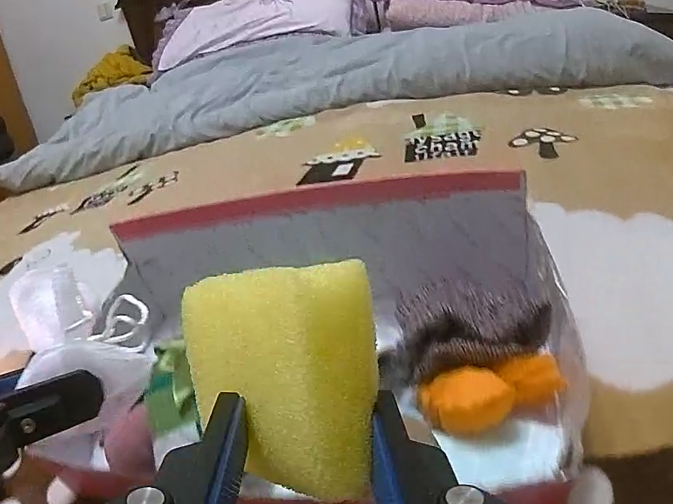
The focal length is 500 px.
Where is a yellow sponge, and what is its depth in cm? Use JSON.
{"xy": [283, 373], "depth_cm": 11.0}
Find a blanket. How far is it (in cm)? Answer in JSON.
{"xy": [504, 62], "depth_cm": 77.5}
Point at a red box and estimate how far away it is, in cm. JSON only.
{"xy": [324, 202], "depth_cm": 28.3}
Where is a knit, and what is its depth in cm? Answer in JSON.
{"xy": [472, 321], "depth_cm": 21.6}
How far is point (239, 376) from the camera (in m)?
0.119
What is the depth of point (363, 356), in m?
0.113
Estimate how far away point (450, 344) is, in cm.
21.7
